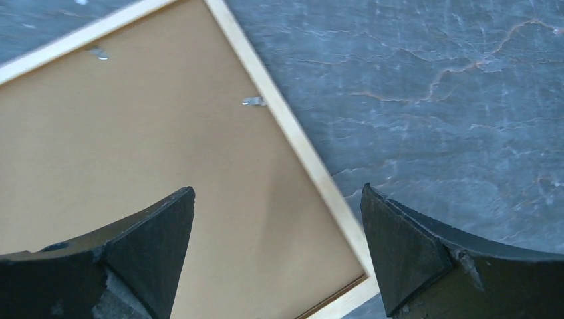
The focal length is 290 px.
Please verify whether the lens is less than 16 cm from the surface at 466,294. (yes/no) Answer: Yes
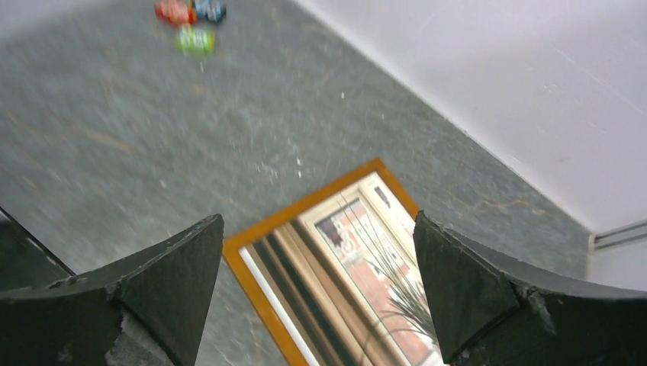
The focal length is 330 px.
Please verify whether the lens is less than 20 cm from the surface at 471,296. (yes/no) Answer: Yes
